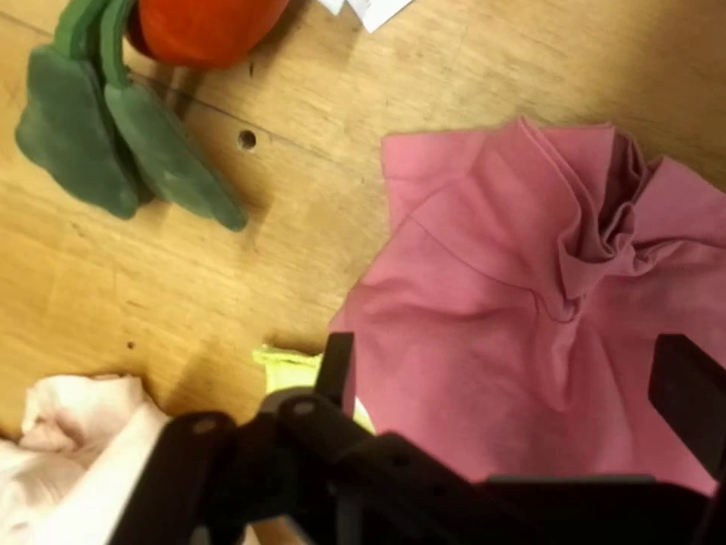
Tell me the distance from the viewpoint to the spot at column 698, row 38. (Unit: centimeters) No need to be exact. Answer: 23 centimeters
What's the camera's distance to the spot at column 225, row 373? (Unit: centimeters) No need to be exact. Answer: 31 centimeters
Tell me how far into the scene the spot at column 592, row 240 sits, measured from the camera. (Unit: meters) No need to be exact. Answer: 0.20 meters
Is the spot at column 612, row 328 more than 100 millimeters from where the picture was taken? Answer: Yep
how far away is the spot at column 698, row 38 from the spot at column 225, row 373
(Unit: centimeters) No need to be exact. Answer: 28 centimeters
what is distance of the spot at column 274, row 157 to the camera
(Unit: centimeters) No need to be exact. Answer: 28 centimeters
